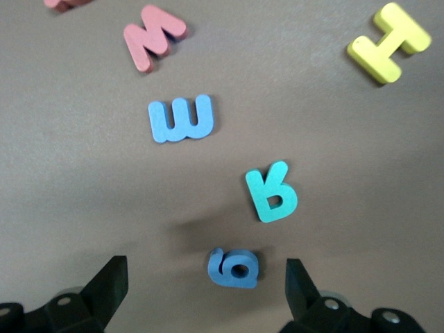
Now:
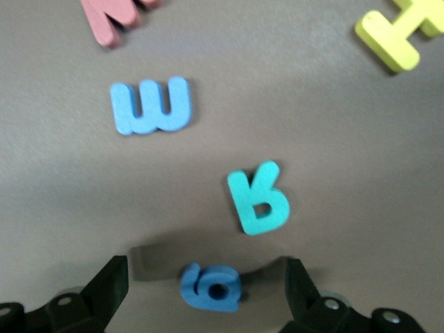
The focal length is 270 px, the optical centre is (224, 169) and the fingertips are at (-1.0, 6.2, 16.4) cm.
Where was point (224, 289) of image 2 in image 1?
[244, 269]
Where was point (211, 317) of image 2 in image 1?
[233, 294]
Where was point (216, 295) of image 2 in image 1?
[237, 274]
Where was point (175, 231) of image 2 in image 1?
[201, 221]
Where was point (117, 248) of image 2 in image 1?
[153, 236]
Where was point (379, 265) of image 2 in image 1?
[375, 246]
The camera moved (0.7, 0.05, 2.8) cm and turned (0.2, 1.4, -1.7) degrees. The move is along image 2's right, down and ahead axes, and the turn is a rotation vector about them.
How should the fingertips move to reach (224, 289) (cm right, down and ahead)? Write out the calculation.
Same point in image 1: (244, 269)
Lens distortion: small
With the camera's turn undone = (244, 269) rotated by (-0.2, -1.4, 1.7) degrees = (234, 270)
Disparity in y = 270 - 289 = -19 px
Pixels from centre = 270 - 169 = 101 px
Depth = (focal length * move down - pixels from centre * move ahead) / disparity = (270 * 0.05 - 101 * 2.8) / (-19) = (13.5 - 282.8) / (-19) = -269.3 / (-19) = 14.2 cm
Right of the camera = (x - centre x) * depth / focal length = (224 - 224) * 14.2 / 270 = 0.0 cm
Down from the camera = (y - centre y) * depth / focal length = (289 - 169) * 14.2 / 270 = 6.3 cm
From the fingertips = (right, down, depth) - fingertips = (0.0, 6.3, 14.2) - (-1.0, 6.2, 16.4) = (1.0, 0.1, -2.2) cm
Is that point where the fingertips would close? yes
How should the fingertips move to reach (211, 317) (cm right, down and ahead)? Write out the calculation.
Same point in image 1: (233, 294)
Lens distortion: small
With the camera's turn undone = (233, 294) rotated by (-0.2, -1.4, 1.7) degrees = (223, 295)
Disparity in y = 295 - 317 = -22 px
Pixels from centre = 295 - 169 = 126 px
Depth = (focal length * move down - pixels from centre * move ahead) / disparity = (270 * 0.05 - 126 * 2.8) / (-22) = (13.5 - 352.8) / (-22) = -339.3 / (-22) = 15.4 cm
Right of the camera = (x - centre x) * depth / focal length = (211 - 224) * 15.4 / 270 = -0.7 cm
Down from the camera = (y - centre y) * depth / focal length = (317 - 169) * 15.4 / 270 = 8.4 cm
From the fingertips = (right, down, depth) - fingertips = (-0.7, 8.4, 15.4) - (-1.0, 6.2, 16.4) = (0.3, 2.2, -1.0) cm
Is that point where the fingertips would close? no
